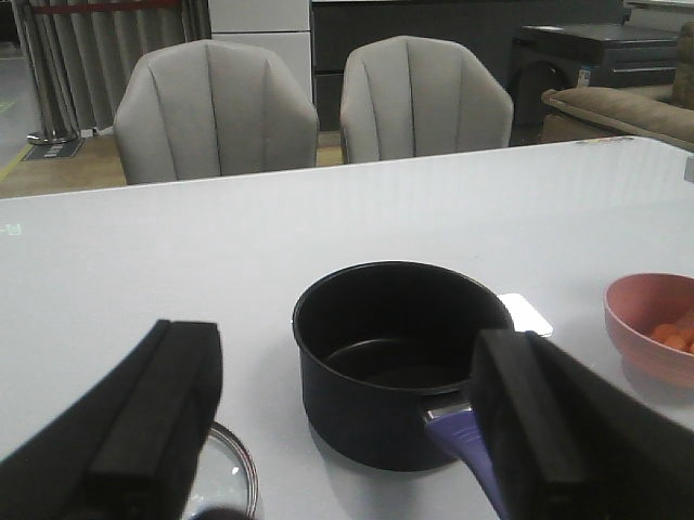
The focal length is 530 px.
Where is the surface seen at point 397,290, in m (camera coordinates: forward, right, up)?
(0.491, 0.046, -0.051)

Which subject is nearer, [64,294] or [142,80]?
[64,294]

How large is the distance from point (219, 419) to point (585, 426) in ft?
1.315

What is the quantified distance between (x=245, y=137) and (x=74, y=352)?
945 millimetres

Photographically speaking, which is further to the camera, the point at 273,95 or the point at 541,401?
the point at 273,95

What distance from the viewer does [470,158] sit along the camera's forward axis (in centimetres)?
101.5

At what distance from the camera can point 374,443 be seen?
37.3cm

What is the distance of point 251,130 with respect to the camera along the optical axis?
138.1cm

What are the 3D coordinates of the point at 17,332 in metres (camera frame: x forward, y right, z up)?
(0.551, -0.339, -0.099)

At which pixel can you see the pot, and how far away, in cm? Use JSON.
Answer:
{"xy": [396, 359], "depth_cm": 49.2}

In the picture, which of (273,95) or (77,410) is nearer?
(77,410)

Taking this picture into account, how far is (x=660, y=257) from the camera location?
669mm

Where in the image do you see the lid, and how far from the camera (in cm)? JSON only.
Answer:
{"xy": [233, 477], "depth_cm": 38.7}

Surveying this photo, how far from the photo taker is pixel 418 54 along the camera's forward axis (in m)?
1.450

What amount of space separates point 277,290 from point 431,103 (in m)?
1.001

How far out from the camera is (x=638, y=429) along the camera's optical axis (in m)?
0.073

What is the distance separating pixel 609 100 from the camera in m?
1.796

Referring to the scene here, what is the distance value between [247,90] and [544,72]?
1392mm

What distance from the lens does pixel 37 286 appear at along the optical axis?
63.0cm
